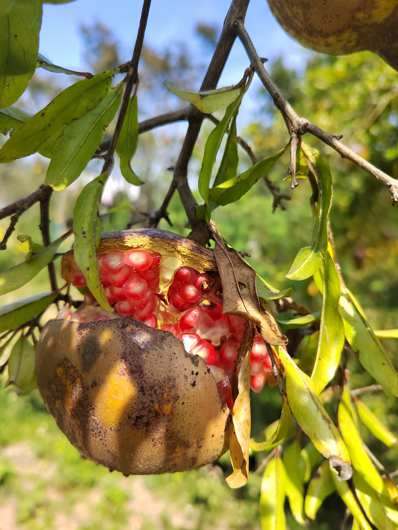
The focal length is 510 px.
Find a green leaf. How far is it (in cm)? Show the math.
Pixel: (329, 328)
Endpoints: (318, 393), (330, 254)
Span in the image = √((330 - 318)² + (393 - 254)²) = 140 px
True span ≈ 5.7 cm
Depth = focal length × true span / span in the image = 510 × 5.7 / 140 = 20.8 cm
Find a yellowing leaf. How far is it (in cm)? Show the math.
Pixel: (314, 416)
Endpoints: (276, 347), (348, 478)
Span in the image = √((348 - 276)² + (478 - 347)²) = 149 px
True span ≈ 5.4 cm
Depth = focal length × true span / span in the image = 510 × 5.4 / 149 = 18.5 cm
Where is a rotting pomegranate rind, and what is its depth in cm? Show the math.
Pixel: (132, 396)
Endpoints: (39, 343), (225, 450)
Span in the image = √((225 - 39)² + (450 - 343)²) = 215 px
True span ≈ 7.5 cm
Depth = focal length × true span / span in the image = 510 × 7.5 / 215 = 17.8 cm
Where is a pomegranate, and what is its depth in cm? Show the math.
Pixel: (147, 358)
Endpoints: (138, 473), (153, 229)
Span in the image = √((153 - 138)² + (473 - 229)²) = 244 px
True span ≈ 8.9 cm
Depth = focal length × true span / span in the image = 510 × 8.9 / 244 = 18.6 cm
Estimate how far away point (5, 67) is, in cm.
17.5
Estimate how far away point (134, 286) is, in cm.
21.4
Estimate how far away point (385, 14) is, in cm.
21.6
